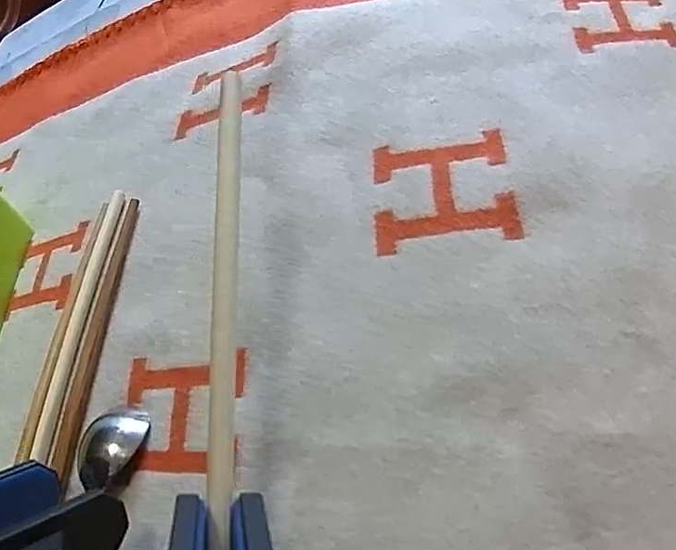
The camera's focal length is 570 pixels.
Query: camera to the spot at column 19, row 202 distance pls
A rough figure will do.
Result: Maybe 27 centimetres.
Query: delta depth the spot at column 421, row 228 vs the spot at column 362, row 507? A rough figure will do.
Result: By about 4 centimetres.
Query: the spot at column 595, row 196 vs the spot at column 186, row 241, which is further away
Result: I'd go with the spot at column 186, row 241.
Query: Along the viewing direction, how far away is the spot at column 593, row 543? A rough figure will do.
Result: It's 11 centimetres away.
Query: What's the z-distance of the spot at column 589, row 520 from the camera? A rough figure will do.
Result: Approximately 12 centimetres.
